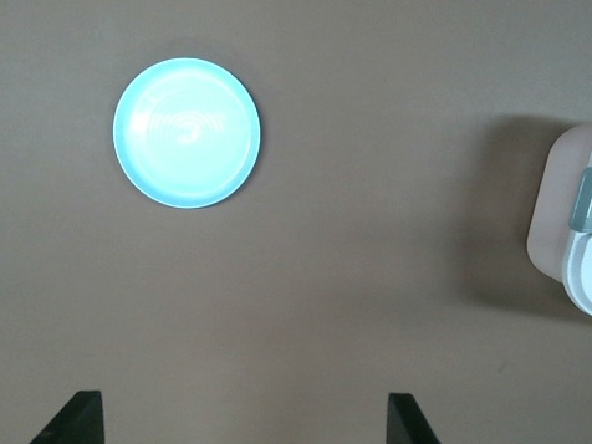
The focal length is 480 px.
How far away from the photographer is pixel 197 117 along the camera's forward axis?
612 mm

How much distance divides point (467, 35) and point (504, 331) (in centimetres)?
39.4

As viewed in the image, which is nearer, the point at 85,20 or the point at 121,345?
the point at 85,20

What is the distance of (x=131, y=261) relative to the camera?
2.091 feet

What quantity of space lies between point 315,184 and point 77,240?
0.325 meters

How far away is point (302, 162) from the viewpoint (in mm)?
630

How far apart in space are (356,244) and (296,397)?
23.1 centimetres

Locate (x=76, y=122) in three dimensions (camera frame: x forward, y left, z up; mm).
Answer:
(613, 284, 129)

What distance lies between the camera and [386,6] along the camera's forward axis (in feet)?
2.005

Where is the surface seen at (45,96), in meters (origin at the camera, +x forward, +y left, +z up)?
(0.608, 0.322, 0.162)

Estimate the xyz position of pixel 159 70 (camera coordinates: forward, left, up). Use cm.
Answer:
(60.1, 17.1, 19.0)

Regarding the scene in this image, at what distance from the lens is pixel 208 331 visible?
2.140ft

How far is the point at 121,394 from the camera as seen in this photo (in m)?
0.659

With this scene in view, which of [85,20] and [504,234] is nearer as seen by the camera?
[85,20]

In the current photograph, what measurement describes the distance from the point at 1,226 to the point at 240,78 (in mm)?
374

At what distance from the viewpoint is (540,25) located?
2.038 feet

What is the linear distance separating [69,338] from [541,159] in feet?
2.226

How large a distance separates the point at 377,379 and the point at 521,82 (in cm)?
43.5

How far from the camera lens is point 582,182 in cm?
49.5

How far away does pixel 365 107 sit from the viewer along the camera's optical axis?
0.625 metres
